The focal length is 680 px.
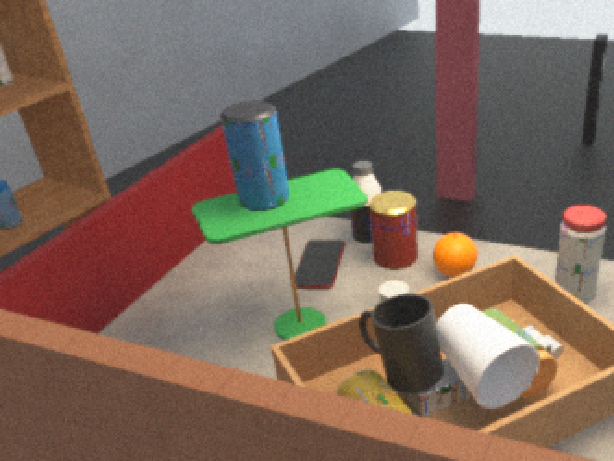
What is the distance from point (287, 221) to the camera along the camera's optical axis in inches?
33.29

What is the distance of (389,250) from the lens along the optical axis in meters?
1.070

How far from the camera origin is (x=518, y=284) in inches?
37.47

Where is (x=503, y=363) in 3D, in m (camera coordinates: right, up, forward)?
(0.237, -0.160, 0.783)

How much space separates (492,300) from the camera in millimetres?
964

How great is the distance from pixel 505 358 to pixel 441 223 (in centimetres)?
214.0

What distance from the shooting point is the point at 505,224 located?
9.222ft

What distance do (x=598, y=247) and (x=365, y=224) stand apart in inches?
15.01

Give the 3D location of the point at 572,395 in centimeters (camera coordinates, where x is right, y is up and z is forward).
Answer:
(29.3, -18.1, 70.7)

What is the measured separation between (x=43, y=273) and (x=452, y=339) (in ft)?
1.800

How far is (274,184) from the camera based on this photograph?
85.9 cm

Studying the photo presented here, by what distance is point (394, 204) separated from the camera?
3.450 feet

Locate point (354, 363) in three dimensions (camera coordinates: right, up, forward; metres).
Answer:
(0.064, -0.180, 0.901)

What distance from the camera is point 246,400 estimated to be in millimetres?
337

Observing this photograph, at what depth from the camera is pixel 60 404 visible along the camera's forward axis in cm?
42.6

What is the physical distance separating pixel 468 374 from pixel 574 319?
8.53 inches
